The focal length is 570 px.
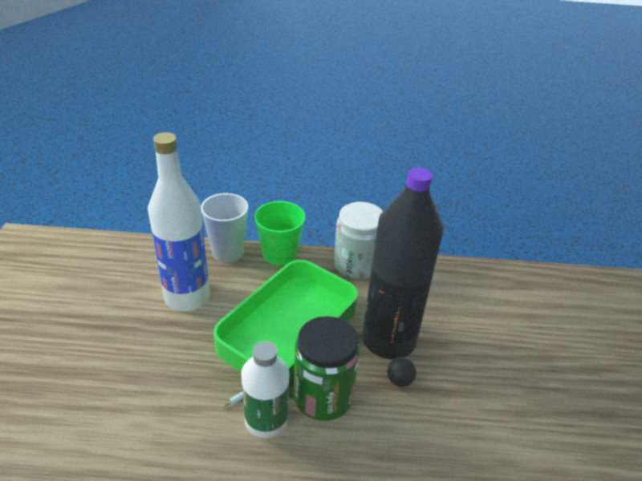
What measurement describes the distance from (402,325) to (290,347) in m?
0.179

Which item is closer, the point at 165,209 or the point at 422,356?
the point at 165,209

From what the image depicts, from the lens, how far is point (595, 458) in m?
0.769

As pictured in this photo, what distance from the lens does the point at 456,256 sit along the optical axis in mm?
1076

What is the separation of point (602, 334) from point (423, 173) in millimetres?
469

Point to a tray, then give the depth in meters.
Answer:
(282, 313), 0.940 meters

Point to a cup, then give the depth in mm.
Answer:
(279, 241), 986 mm

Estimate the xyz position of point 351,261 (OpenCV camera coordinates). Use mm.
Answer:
(52, 37, 987)

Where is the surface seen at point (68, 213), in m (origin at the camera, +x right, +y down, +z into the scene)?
(-1.015, -0.108, 2.296)

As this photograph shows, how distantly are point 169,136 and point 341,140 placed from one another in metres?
2.127

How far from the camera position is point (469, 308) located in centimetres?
97.4

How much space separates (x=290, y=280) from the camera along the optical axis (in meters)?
1.001

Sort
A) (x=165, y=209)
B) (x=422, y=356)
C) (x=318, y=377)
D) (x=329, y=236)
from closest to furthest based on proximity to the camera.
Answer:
(x=318, y=377)
(x=165, y=209)
(x=422, y=356)
(x=329, y=236)

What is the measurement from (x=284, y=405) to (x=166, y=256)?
292mm

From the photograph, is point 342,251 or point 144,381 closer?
point 144,381

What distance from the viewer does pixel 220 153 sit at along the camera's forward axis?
2703 millimetres

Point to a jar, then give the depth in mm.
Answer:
(356,239), 952 mm

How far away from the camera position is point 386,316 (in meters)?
0.825

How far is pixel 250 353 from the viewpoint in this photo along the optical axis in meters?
0.873

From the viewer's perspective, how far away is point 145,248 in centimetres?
105.3
